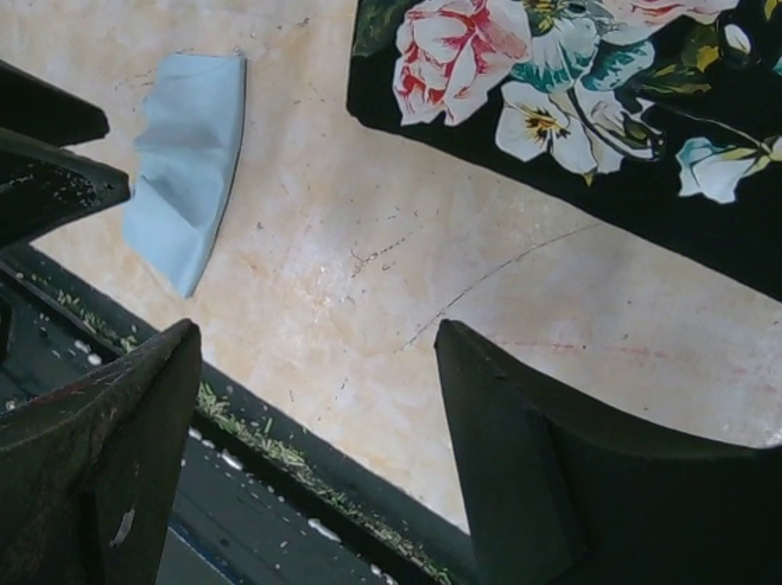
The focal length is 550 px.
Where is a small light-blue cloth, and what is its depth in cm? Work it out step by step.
Pixel: (188, 145)
Edge pixels: (161, 272), (206, 56)
Apparent span = sqrt((206 - 161)^2 + (272 - 56)^2) = 221 px
True span: about 12.5 cm
Depth = focal length * true span / apparent span = 550 * 12.5 / 221 = 31.1 cm
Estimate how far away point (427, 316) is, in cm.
23.6
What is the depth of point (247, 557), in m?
0.296
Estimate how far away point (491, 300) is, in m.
0.221
